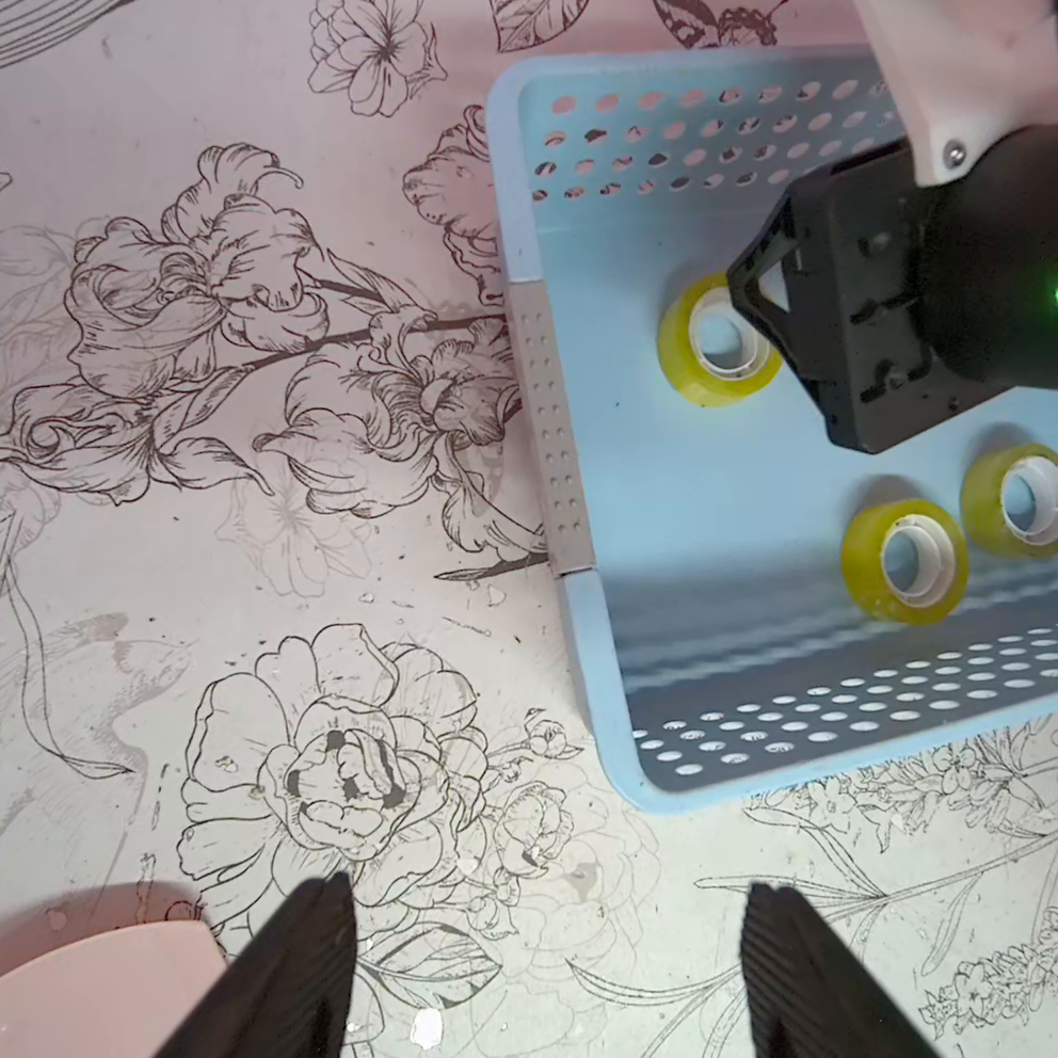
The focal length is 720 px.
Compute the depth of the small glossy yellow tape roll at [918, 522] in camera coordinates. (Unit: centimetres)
The small glossy yellow tape roll at [918, 522] sits about 29.8 cm away.
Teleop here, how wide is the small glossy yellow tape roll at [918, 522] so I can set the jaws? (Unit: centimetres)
I'd estimate 5.2 cm.
